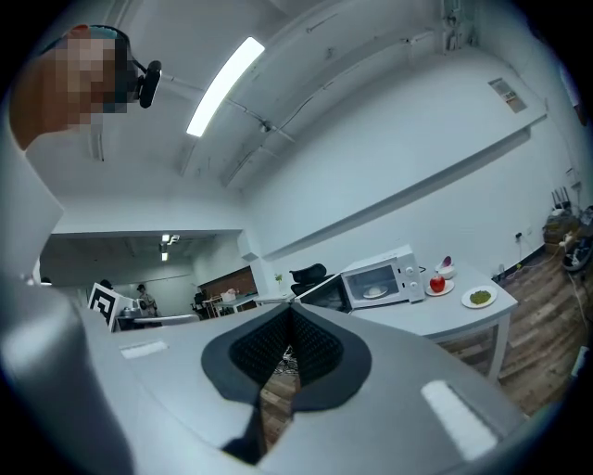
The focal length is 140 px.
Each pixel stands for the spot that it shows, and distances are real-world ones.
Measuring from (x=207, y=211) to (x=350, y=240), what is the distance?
2.45m

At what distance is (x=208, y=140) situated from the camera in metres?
1.76

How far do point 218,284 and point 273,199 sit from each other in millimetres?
3814

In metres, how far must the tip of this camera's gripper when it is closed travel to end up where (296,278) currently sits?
1.24

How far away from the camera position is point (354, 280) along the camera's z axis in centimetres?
94.2

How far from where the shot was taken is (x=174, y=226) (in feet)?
5.91

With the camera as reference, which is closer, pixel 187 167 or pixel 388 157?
pixel 388 157

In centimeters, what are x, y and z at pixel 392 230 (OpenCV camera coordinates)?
(117.0, -5.8, 149.0)

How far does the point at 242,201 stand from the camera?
2950mm

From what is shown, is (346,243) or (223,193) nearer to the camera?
(346,243)

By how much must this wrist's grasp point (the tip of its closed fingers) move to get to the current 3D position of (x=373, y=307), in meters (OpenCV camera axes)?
(0.457, 0.359, 0.582)

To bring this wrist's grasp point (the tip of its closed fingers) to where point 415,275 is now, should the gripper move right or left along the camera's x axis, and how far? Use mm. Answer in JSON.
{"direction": "right", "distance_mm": 566}

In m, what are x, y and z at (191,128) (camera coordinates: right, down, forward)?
(-1.158, -1.193, 1.119)

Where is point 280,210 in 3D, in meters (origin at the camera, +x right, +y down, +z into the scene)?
(-0.255, -0.432, 2.366)

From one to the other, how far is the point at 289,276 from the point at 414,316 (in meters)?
2.18

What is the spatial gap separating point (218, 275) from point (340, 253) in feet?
13.12

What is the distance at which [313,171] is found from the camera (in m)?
1.94

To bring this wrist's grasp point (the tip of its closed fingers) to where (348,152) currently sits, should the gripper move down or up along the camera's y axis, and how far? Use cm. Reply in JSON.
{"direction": "up", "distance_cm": 112.9}

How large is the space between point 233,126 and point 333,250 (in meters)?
2.41

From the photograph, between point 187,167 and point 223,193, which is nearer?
point 187,167

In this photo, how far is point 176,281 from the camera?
469.8 cm

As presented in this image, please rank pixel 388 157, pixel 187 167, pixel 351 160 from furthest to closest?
pixel 187 167 > pixel 351 160 > pixel 388 157

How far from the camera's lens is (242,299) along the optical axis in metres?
2.77

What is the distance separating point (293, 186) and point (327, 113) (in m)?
1.27

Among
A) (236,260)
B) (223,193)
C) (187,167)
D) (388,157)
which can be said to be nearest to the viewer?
(388,157)

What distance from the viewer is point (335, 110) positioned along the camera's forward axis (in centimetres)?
163.4

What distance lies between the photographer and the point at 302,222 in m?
2.10
